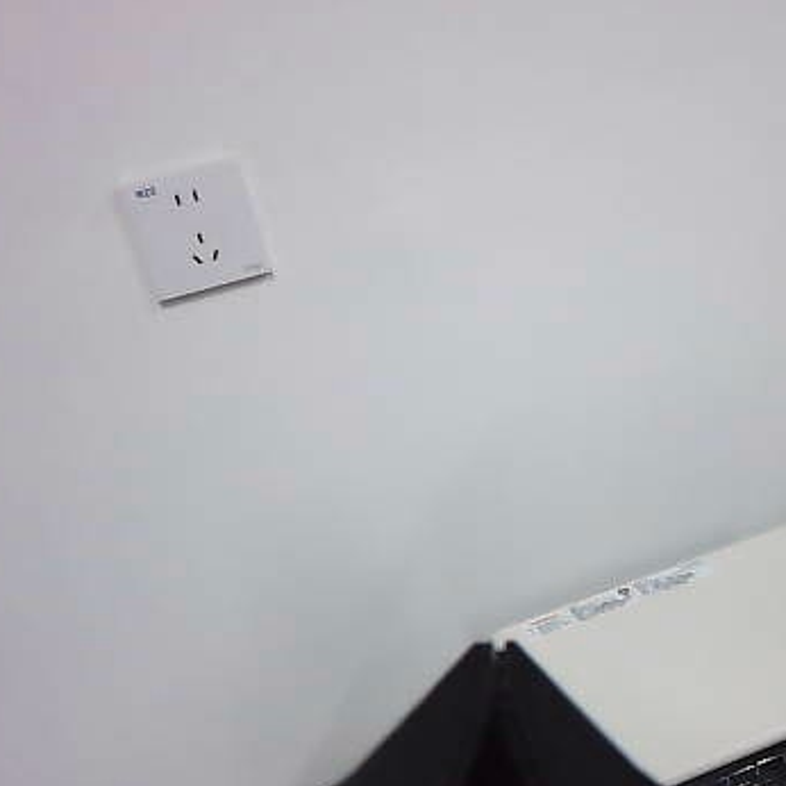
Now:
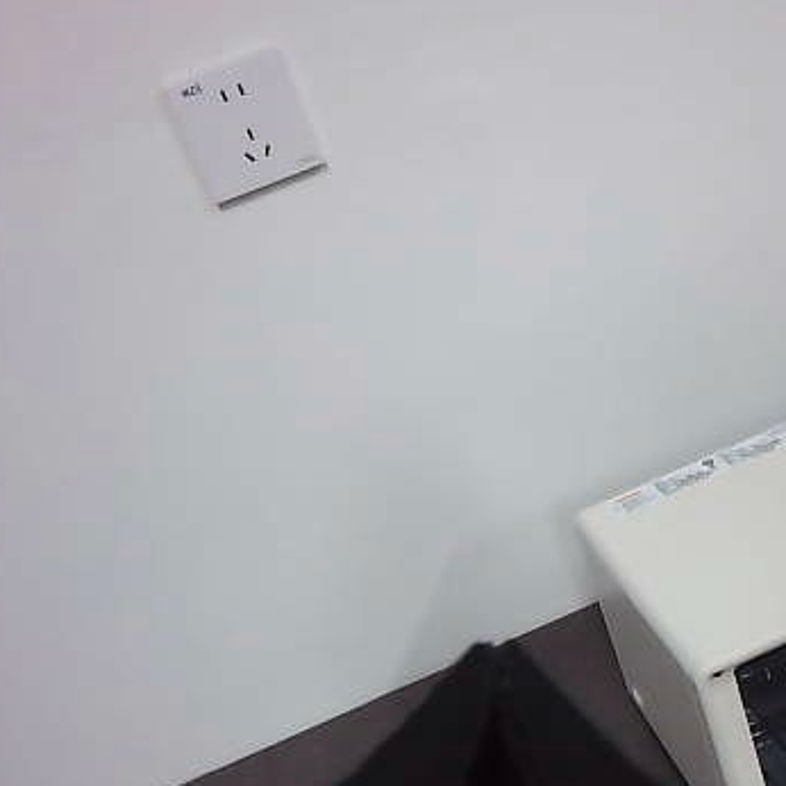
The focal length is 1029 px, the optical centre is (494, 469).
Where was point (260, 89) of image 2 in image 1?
[212, 197]
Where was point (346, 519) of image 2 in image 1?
[257, 623]
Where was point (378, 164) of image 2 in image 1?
[323, 278]
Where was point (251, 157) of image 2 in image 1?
[198, 260]
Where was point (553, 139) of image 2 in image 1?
[493, 270]
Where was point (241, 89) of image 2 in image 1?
[196, 195]
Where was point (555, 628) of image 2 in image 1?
hidden
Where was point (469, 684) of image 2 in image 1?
on the gripper
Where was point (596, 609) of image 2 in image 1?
hidden
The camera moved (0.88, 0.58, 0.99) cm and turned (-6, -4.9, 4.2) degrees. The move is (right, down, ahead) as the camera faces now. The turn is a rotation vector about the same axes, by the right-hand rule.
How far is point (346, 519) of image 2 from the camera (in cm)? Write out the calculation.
Match in image 1: (257, 623)
Lens distortion: small
Without the rotation = (257, 623) rotated by (6, 4.9, -4.2) degrees = (358, 526)
Disparity in x = 358 - 346 = 12 px
Pixels from centre = 358 - 494 = -136 px
Depth = (focal length × move right - pixels from centre × move ahead) / disparity = (1029 × 0.88 - (-136) × 0.99) / 12 = (905.52 - (-134.64)) / 12 = 1040.16 / 12 = 86.7 cm
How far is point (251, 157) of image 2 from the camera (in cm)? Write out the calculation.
Match in image 1: (198, 260)
Lens distortion: small
Without the rotation = (198, 260) rotated by (6, 4.9, -4.2) degrees = (266, 170)
Disparity in x = 266 - 251 = 15 px
Pixels from centre = 266 - 494 = -228 px
Depth = (focal length × move right - pixels from centre × move ahead) / disparity = (1029 × 0.88 - (-228) × 0.99) / 15 = (905.52 - (-225.72)) / 15 = 1131.24 / 15 = 75.4 cm
